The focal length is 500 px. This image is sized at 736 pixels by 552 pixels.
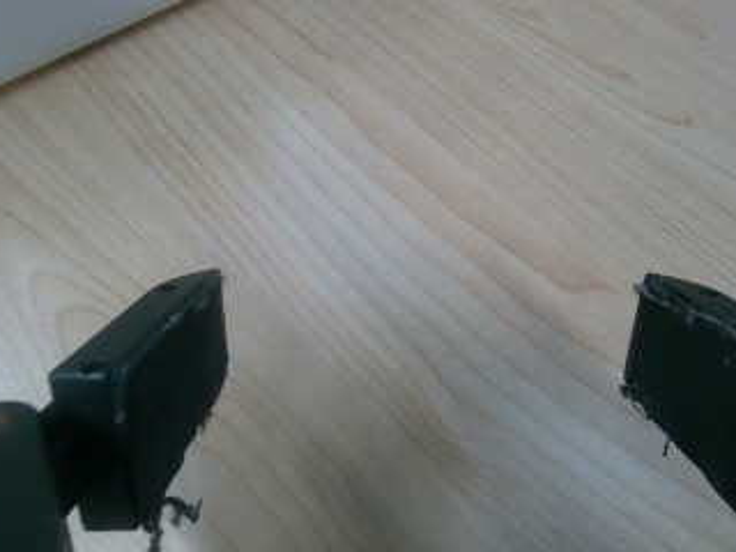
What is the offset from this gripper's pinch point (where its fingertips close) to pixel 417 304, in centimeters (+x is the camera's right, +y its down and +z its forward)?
(0.5, 0.2, 4.2)

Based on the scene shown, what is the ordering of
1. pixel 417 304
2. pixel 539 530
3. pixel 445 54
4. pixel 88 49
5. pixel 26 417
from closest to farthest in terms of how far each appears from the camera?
1. pixel 26 417
2. pixel 539 530
3. pixel 417 304
4. pixel 88 49
5. pixel 445 54

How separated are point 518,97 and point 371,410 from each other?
0.455 feet

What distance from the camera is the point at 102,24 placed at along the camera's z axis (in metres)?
0.178

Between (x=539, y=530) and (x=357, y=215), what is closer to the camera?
(x=539, y=530)

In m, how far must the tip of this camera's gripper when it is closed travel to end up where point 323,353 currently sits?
0.043

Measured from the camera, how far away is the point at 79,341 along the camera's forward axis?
0.450 feet

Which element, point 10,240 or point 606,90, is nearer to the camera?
point 10,240

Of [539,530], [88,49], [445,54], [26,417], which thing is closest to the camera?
[26,417]

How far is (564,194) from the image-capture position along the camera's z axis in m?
0.181

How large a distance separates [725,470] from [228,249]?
13.1cm

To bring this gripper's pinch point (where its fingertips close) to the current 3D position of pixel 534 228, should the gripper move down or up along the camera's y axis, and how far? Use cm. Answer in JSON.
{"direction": "up", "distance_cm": 2.3}

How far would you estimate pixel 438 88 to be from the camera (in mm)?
196

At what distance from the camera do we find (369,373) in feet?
0.469

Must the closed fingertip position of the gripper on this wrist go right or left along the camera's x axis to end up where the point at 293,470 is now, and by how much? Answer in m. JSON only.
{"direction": "left", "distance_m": 0.030}

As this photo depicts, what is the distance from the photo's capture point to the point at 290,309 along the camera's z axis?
0.149 meters

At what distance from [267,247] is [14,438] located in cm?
10.3

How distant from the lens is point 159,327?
7.3cm

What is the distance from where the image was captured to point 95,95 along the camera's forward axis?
0.573 ft

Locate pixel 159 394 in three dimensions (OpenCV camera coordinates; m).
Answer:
(-0.030, 0.017, 0.071)

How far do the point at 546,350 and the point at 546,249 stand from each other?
1.44 inches

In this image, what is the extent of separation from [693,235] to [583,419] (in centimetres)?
8.7

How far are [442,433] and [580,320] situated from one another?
5.9 cm

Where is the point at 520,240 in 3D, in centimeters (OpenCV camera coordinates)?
(5.2, -1.2, 16.9)

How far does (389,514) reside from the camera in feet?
0.419

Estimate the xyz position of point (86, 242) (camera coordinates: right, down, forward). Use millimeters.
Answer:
(-84, -10, 150)
